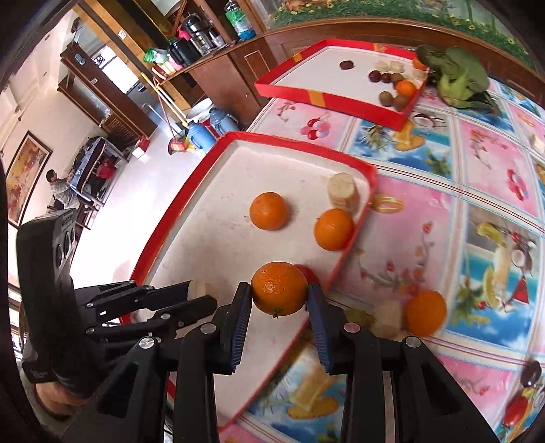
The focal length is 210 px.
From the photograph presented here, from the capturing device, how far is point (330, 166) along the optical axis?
0.694ft

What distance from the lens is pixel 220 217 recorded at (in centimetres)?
24.0

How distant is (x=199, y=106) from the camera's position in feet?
4.95

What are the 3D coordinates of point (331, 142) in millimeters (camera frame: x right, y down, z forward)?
(68, -115, 240)

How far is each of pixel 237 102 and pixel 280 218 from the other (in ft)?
4.90

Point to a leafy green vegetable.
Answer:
(456,77)

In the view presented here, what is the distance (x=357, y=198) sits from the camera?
0.577ft

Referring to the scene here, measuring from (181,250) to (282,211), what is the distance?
14.1cm

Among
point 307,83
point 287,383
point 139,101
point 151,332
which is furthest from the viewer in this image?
point 139,101

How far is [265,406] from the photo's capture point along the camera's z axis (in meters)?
0.15

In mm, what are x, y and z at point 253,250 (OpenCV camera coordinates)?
(-24, 16, 209)

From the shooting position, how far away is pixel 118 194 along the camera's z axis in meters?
2.29

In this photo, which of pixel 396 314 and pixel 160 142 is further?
pixel 160 142

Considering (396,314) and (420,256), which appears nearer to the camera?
(396,314)

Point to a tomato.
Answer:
(516,411)

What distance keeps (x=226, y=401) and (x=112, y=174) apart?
4.25 m

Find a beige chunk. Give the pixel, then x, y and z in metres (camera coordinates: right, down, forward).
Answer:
(388, 317), at (0.079, 0.059, 0.127)

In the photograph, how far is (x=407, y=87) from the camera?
19.5cm

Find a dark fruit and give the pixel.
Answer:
(531, 373)

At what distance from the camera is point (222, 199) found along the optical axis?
250 mm

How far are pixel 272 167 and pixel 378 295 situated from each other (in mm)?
182
